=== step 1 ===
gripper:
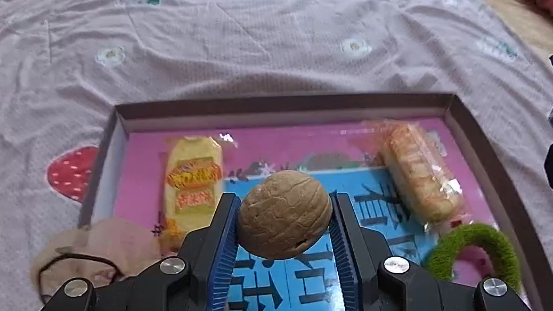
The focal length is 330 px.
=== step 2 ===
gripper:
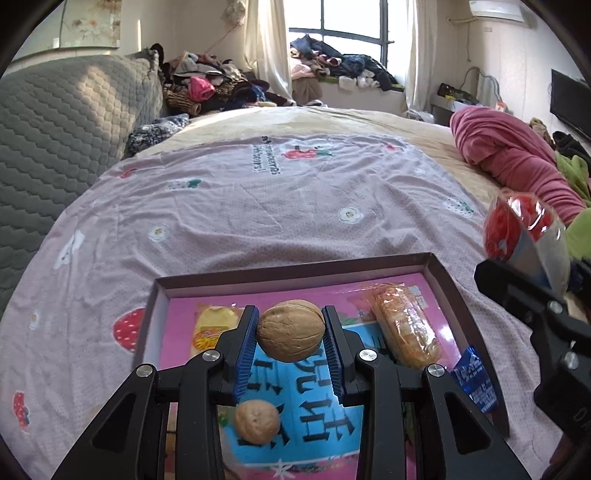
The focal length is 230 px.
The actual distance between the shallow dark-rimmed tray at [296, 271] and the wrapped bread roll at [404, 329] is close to four inches.
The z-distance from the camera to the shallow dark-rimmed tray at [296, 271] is nine inches.
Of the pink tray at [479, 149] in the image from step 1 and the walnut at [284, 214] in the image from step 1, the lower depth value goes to the walnut.
